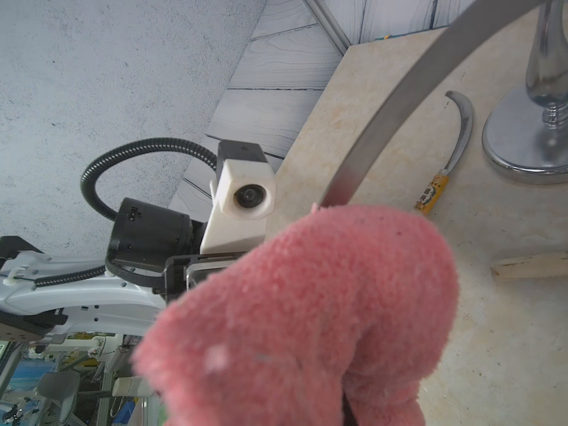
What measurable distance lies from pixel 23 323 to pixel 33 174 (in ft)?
1.20

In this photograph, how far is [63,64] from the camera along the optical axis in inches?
20.19

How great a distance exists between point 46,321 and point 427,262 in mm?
467

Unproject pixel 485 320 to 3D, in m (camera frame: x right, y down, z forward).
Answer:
(0.235, 0.116, 0.254)

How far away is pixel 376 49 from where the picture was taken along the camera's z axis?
59.4cm

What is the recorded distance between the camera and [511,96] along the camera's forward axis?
30.5cm

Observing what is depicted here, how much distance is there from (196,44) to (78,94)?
263 mm

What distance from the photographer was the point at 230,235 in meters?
0.18

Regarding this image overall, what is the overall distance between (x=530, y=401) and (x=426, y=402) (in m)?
0.10

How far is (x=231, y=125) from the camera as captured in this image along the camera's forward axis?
674mm

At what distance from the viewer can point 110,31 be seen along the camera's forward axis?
525 mm

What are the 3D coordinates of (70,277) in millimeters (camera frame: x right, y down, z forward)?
(-250, 72, 296)

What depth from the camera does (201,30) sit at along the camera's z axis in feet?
1.91

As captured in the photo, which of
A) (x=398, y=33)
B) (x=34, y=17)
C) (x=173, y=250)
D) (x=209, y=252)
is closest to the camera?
(x=209, y=252)

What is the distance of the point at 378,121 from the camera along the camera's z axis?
0.07 m

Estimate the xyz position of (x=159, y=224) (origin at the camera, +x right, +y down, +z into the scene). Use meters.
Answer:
(-0.111, 0.011, 0.224)

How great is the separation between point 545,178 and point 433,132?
0.559 ft

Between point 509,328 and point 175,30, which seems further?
point 175,30

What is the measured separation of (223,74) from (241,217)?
0.59m

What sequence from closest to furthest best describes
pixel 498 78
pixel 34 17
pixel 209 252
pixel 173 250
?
pixel 209 252
pixel 173 250
pixel 498 78
pixel 34 17

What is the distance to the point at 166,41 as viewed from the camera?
564 millimetres

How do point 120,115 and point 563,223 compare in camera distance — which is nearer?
point 563,223

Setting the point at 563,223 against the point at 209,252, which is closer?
the point at 209,252
